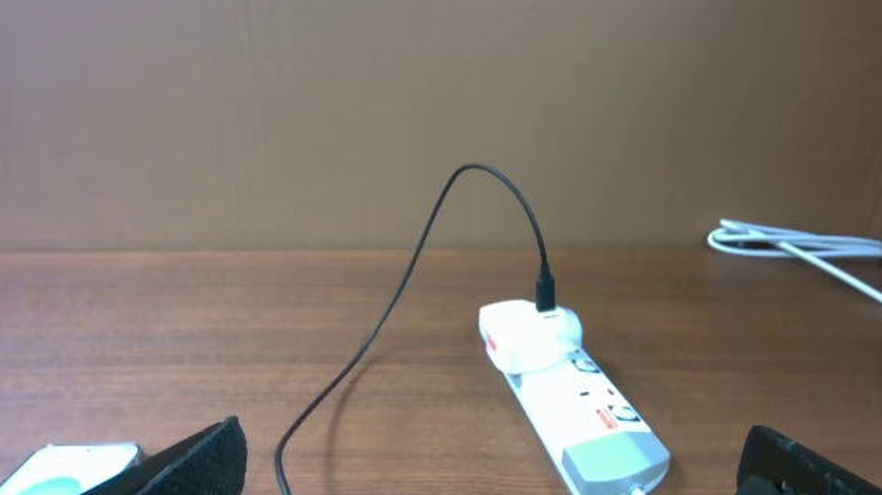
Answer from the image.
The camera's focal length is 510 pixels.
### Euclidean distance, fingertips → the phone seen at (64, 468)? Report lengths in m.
0.353 metres

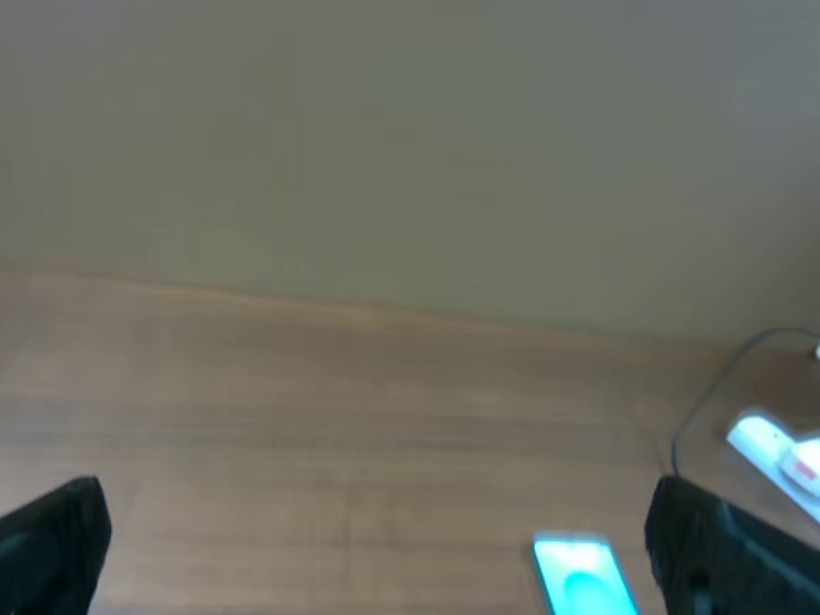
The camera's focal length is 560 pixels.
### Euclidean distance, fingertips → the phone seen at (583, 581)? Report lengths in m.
0.397 metres

